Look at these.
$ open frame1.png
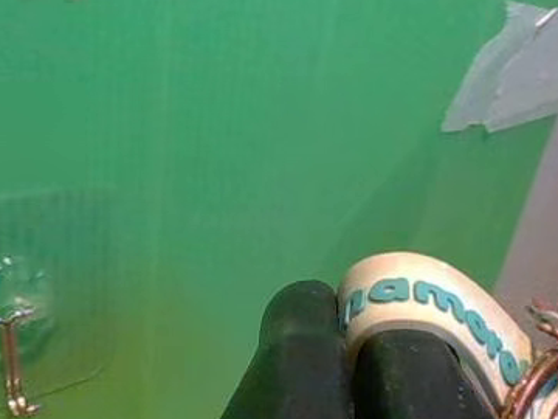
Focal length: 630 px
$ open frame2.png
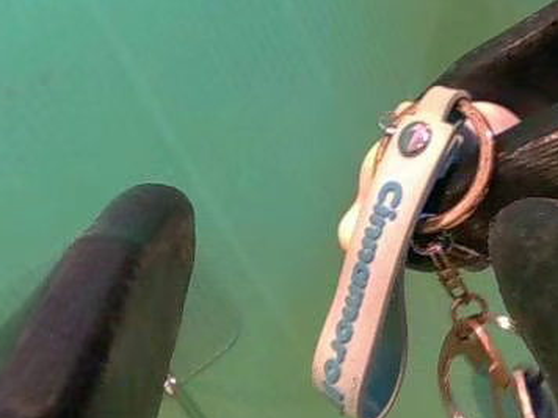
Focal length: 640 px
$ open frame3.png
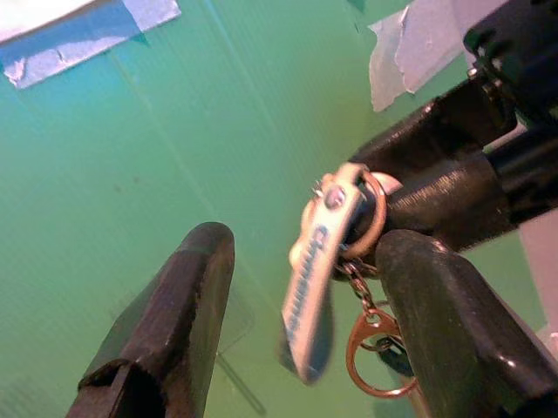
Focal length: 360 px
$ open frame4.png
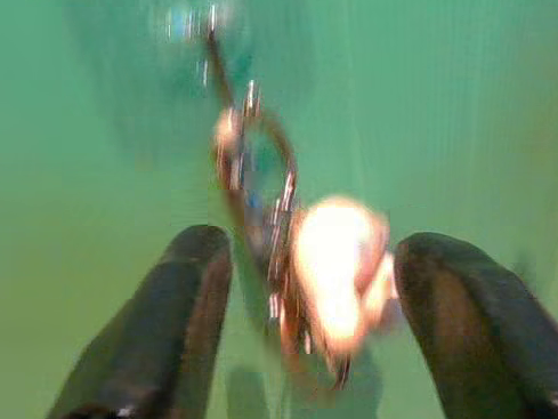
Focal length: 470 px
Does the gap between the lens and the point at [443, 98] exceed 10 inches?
nope
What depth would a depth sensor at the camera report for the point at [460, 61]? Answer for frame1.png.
roughly 9 inches
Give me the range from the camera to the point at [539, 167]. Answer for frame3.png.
roughly 4 inches
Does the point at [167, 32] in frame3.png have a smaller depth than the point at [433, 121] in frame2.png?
nope
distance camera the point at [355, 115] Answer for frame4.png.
roughly 5 inches
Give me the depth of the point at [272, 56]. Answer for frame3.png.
roughly 7 inches
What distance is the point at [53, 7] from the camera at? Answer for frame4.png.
roughly 4 inches
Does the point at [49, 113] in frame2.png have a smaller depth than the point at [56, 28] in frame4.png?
nope
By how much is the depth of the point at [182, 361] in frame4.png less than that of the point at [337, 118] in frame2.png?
6 inches
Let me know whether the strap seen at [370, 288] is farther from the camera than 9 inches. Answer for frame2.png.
nope
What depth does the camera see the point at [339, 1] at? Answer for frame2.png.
roughly 8 inches
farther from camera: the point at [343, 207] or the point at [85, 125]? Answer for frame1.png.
the point at [343, 207]
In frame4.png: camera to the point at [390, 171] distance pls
roughly 5 inches
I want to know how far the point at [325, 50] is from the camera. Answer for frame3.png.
roughly 8 inches
